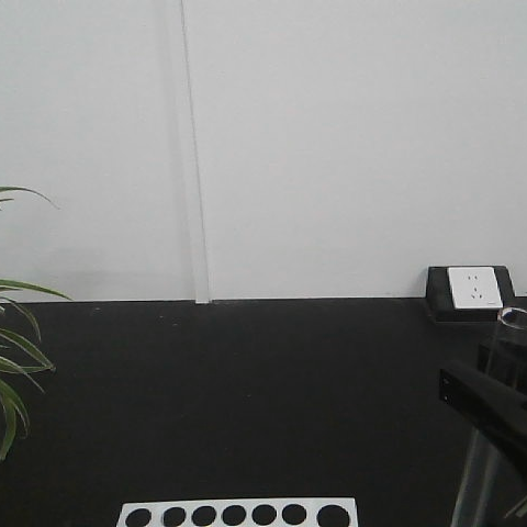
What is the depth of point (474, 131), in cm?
93.0
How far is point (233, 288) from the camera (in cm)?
104.6
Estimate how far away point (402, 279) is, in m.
1.04
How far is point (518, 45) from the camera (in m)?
0.87
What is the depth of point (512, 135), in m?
0.94
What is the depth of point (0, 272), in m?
1.02
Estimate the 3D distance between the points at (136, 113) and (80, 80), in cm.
10.0
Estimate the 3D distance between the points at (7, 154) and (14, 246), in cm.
17.6
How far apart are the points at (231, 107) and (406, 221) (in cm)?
37.2
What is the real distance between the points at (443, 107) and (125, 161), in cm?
55.2
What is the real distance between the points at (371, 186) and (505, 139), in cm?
24.4
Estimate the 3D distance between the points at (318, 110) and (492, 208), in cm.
36.4
